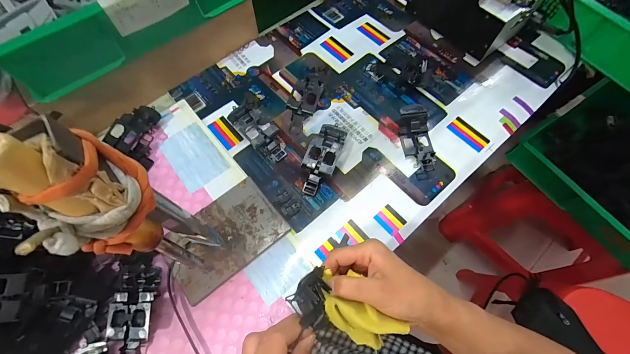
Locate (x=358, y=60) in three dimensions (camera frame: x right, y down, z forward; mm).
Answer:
(78, -209, 494)

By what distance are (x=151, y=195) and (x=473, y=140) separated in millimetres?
439

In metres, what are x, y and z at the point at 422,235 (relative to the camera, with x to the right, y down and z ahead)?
(0.423, 0.229, 1.083)

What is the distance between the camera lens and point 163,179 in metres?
0.408

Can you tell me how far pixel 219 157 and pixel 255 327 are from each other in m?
0.241

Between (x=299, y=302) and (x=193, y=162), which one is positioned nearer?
(x=299, y=302)

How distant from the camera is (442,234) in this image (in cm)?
112.0

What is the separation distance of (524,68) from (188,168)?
0.600 metres

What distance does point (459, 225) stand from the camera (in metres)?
1.051

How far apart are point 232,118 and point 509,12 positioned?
460mm

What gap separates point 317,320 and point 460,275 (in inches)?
38.18

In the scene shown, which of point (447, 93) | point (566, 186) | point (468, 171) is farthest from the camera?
point (566, 186)

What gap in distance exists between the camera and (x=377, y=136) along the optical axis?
435 millimetres

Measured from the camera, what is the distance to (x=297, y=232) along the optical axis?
376 mm

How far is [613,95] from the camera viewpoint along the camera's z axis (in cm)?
67.1

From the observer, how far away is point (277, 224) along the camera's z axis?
1.213ft

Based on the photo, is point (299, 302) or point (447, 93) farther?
point (447, 93)

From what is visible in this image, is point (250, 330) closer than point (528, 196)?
Yes

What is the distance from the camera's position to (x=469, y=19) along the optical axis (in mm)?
458

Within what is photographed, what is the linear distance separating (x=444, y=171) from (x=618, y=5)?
19.72 inches

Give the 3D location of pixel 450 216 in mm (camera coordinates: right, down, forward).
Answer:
(543, 159, 1105)

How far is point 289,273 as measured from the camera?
0.355 metres

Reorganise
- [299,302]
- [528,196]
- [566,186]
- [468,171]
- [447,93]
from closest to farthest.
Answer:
[299,302] → [468,171] → [447,93] → [566,186] → [528,196]
